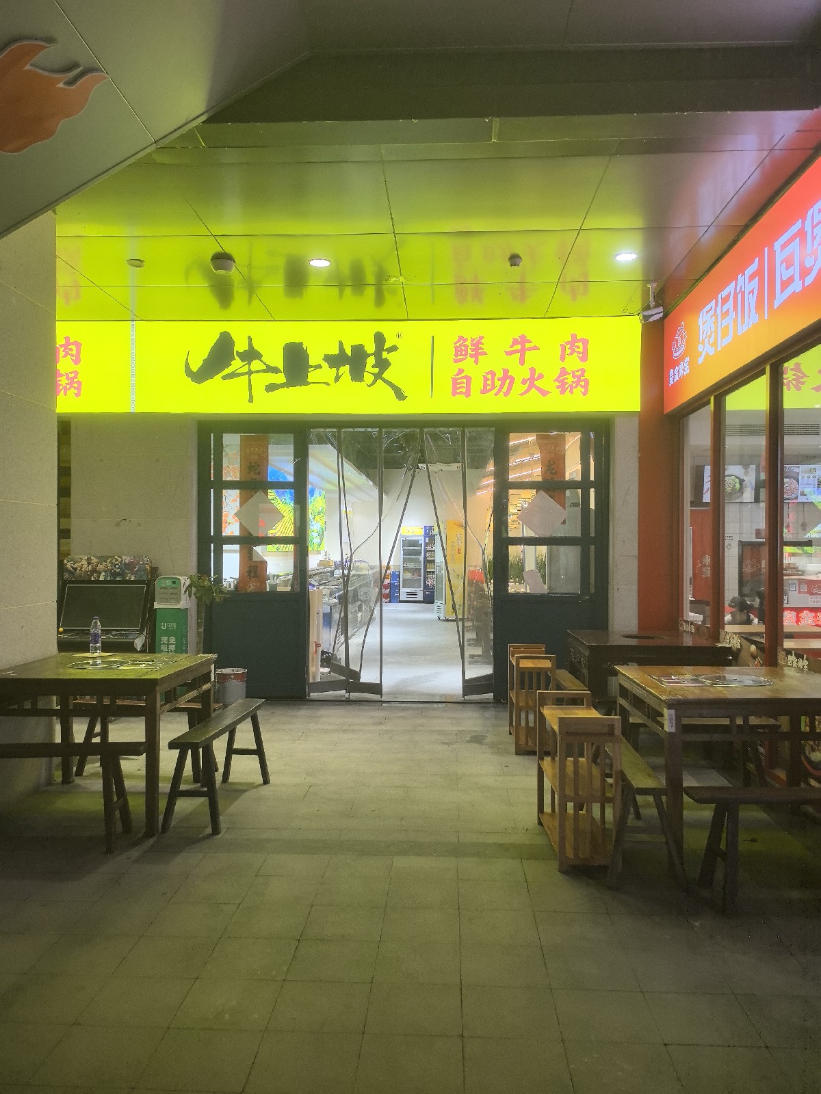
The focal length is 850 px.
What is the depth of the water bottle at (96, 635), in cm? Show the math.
Opposite edges: (95, 615), (95, 654)
Actual span ≈ 23.7 cm
Span in the image = 654 - 615 = 39 px
Distance from the camera = focal length × actual span / span in the image = 850 × 23.7 / 39 = 516.5 cm
